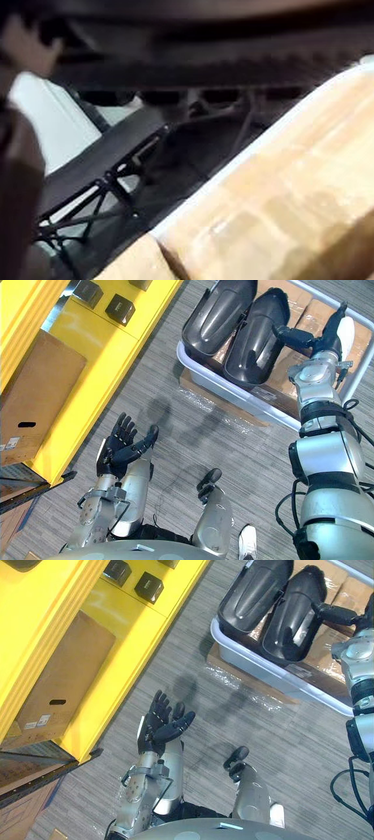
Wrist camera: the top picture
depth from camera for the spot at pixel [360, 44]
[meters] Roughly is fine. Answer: 0.06
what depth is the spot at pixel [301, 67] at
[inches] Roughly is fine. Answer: 3
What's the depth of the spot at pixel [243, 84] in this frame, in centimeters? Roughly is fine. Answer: 8
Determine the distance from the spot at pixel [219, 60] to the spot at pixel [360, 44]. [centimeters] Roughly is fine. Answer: 2
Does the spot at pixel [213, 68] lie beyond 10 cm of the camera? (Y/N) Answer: N.
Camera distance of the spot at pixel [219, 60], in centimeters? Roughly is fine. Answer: 7
